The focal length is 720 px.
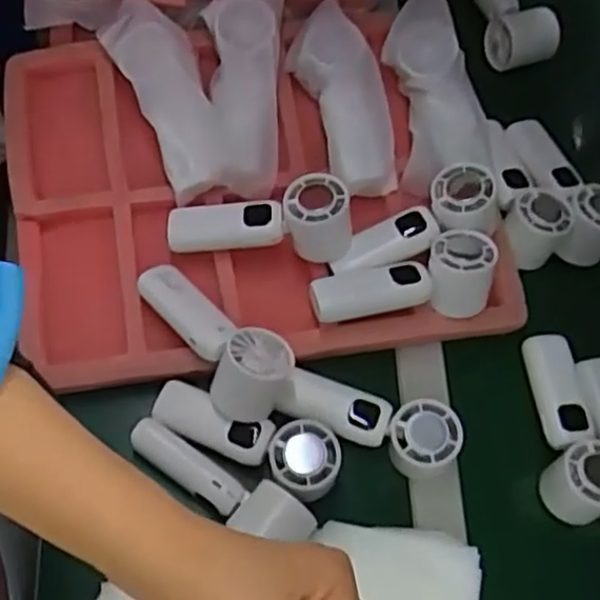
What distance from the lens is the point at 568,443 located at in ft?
1.955

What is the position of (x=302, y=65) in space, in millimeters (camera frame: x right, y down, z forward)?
(2, -221, 687)

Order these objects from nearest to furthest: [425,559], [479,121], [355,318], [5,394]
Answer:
[5,394] → [425,559] → [355,318] → [479,121]

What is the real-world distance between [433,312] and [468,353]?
72mm

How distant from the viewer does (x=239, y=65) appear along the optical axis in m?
0.653

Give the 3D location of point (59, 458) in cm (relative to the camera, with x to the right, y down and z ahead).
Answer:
(-11.0, 7.3, 32.4)

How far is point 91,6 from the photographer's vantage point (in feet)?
2.356

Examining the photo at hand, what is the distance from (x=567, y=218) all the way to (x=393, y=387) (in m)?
0.219

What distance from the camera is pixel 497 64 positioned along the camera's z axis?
0.785 meters

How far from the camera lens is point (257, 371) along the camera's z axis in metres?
0.556

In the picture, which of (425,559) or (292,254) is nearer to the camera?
(425,559)

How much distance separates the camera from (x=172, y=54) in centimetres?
64.8

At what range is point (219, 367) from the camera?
23.02 inches

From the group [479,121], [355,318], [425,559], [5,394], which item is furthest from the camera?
[479,121]

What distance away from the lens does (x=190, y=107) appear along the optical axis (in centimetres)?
63.7

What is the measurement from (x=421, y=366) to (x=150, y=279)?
25.4 cm

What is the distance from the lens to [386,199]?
67.6 cm

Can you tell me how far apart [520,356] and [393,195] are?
0.611ft

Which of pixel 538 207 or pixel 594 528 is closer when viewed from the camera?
pixel 594 528

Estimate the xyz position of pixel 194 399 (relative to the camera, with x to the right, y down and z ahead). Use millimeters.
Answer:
(-86, 81, 579)

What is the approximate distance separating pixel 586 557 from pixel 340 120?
43.9 centimetres

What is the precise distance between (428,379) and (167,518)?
37.9cm

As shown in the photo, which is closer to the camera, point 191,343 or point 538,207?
point 191,343
